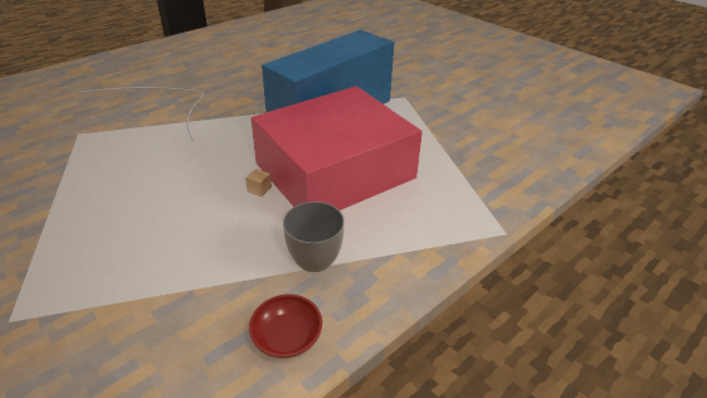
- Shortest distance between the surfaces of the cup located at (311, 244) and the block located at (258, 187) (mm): 122
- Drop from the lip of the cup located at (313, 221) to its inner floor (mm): 64
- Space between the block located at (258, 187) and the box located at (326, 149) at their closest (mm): 6
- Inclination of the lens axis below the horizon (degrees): 40
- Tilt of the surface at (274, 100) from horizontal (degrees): 90
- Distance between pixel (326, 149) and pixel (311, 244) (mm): 172
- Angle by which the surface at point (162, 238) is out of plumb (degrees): 90
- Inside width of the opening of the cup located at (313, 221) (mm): 76
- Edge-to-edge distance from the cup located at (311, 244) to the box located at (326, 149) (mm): 30
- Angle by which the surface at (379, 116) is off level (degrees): 0
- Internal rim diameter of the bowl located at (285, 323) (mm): 77
